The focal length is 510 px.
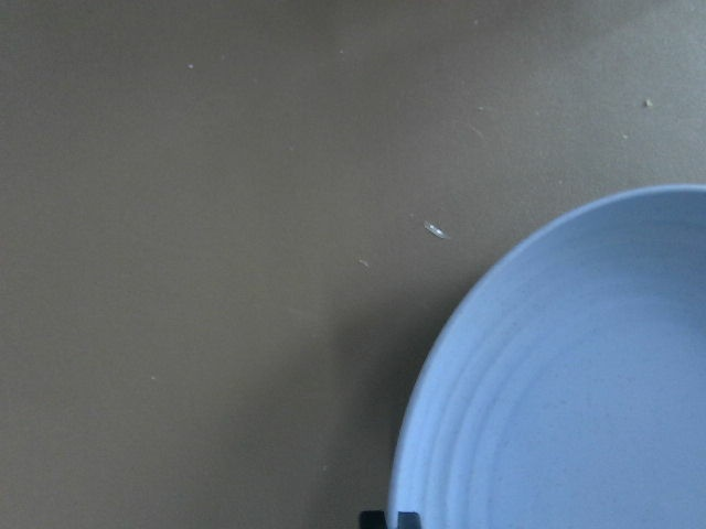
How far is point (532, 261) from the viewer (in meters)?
0.181

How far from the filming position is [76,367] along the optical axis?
0.161 metres

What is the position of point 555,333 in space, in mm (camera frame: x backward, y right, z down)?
(-188, 74, 24)

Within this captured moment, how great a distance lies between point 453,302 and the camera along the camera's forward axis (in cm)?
18.6

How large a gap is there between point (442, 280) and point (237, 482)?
9.8 cm

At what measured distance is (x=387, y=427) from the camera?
0.586 feet

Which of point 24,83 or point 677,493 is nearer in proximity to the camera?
point 24,83

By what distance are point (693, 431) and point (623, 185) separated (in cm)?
9.8

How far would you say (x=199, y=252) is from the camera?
0.559ft

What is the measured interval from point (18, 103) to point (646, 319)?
0.763 ft

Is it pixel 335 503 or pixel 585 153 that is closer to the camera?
pixel 335 503

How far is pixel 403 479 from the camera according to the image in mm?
168

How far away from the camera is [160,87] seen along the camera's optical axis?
17.1cm

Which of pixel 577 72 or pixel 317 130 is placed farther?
pixel 577 72

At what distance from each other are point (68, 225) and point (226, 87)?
6.9 centimetres

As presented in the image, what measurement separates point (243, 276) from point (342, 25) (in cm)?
9.6

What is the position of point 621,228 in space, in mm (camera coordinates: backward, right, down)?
(-186, 97, -14)

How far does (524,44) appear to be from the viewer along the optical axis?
0.647 feet

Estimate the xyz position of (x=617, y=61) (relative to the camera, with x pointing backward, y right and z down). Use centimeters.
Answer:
(-20.4, 10.5, -8.3)

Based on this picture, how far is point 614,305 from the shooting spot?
193 millimetres

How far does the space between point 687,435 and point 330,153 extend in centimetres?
17.2
